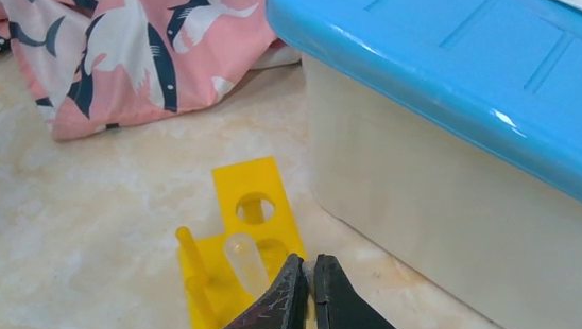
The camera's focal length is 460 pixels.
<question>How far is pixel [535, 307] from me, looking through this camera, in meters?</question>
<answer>I'd say 0.256 m.</answer>
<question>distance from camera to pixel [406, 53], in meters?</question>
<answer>Its depth is about 0.195 m.</answer>
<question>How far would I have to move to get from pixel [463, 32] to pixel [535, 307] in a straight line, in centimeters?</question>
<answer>Straight line: 16.6 cm.</answer>
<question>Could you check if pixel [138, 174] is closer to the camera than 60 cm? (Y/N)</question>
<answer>Y</answer>
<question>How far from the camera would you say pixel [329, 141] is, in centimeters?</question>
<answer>That's 29.2 cm.</answer>
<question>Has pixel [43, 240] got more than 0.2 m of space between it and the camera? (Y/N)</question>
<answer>Y</answer>
